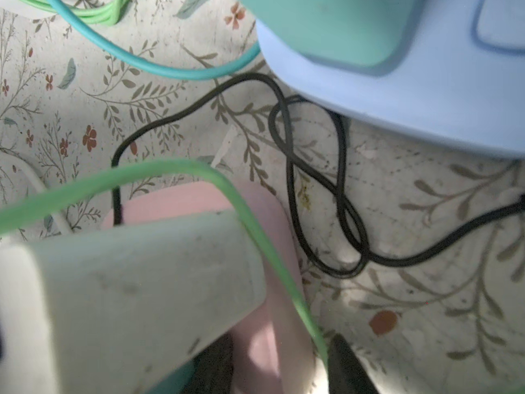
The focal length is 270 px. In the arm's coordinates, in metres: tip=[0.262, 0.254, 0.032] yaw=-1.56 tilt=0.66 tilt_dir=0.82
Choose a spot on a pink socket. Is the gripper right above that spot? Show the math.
Pink socket: at (267, 336)
Spot straight below the gripper: (278, 349)
Gap right in the image ~ 0.001 m
Gap up in the image ~ 0.009 m
Image right, in the arm's axes = (cos(yaw), sin(yaw)) = (cos(-1.56), sin(-1.56)) = (0.011, -1.000)
Image up, in the arm's axes = (-sin(yaw), cos(yaw)) = (1.000, 0.011)
Move = gap right * image right + gap up * image up = 0.001 * (0.011, -1.000) + 0.009 * (1.000, 0.011) = (0.009, -0.001) m
Goal = tip + move = (0.262, 0.254) + (0.009, -0.001) = (0.271, 0.253) m
Distance to move = sqrt(0.009**2 + (-0.001)**2) = 0.009 m
Lined up (within 0.02 m)? 0.009 < 0.02, so yes
